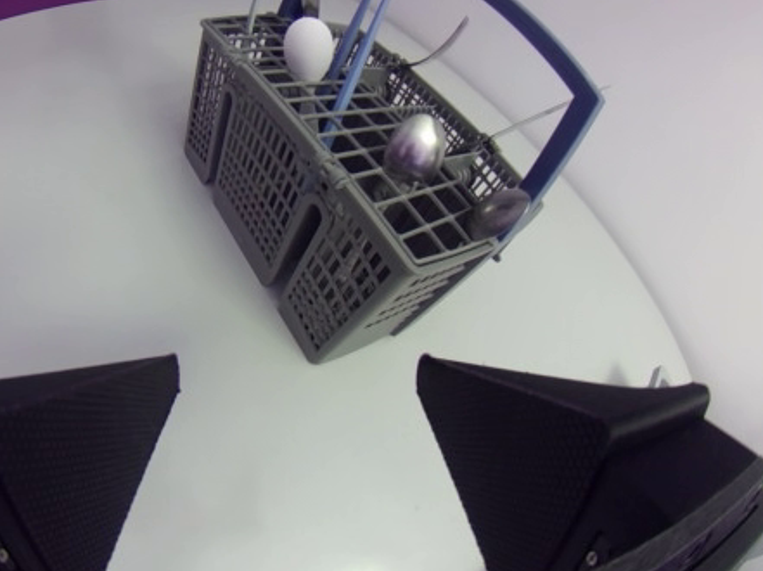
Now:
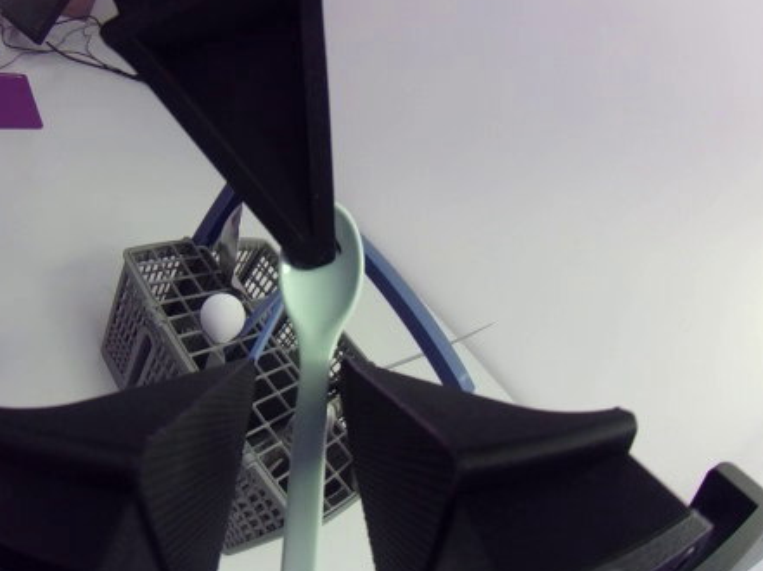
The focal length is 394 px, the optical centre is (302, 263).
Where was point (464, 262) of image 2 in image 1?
hidden
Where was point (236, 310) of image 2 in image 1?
[323, 36]
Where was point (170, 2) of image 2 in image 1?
moved
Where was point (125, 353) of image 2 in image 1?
[207, 135]
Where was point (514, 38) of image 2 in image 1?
out of view
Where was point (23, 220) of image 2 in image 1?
[102, 59]
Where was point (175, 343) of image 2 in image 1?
[256, 78]
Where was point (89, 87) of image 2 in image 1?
out of view
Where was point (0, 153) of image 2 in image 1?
[75, 18]
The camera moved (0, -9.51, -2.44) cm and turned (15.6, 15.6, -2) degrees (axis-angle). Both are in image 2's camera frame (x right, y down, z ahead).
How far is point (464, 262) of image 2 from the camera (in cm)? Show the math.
Match in image 1: hidden, so can't triangulate
Estimated depth ≈ 71.6 cm
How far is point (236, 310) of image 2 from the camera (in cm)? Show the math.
Match in image 1: (323, 36)
Lens distortion: too large to triangulate
Estimated depth ≈ 22.8 cm
